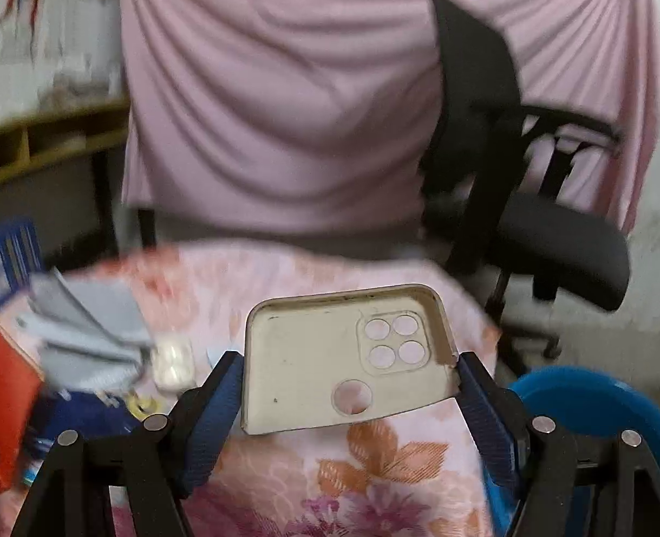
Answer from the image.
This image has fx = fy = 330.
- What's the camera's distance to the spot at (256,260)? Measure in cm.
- Approximately 31 cm.
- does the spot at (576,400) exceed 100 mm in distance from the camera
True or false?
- true
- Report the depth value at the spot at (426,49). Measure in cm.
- The spot at (426,49) sits about 77 cm away.
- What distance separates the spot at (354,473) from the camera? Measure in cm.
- Maybe 14 cm.
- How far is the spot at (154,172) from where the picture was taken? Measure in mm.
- Somewhere near 1061 mm.
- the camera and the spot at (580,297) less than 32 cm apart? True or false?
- false
